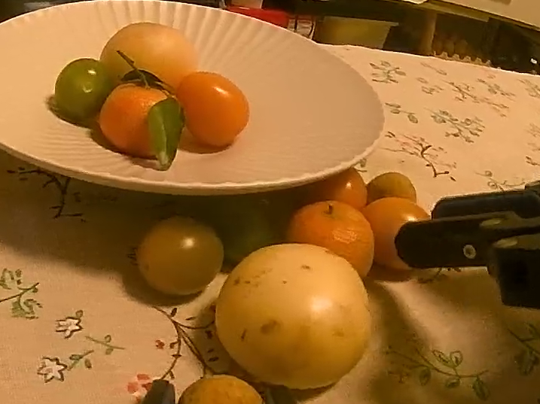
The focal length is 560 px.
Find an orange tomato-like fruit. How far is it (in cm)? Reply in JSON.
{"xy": [211, 108], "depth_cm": 26.2}
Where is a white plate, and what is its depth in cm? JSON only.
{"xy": [297, 106], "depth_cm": 29.2}
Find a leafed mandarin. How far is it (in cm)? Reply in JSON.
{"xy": [129, 120], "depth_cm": 24.0}
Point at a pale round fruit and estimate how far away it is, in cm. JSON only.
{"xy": [154, 51], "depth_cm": 25.9}
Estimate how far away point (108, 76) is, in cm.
25.6
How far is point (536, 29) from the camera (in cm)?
135.1
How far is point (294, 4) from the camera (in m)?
1.157
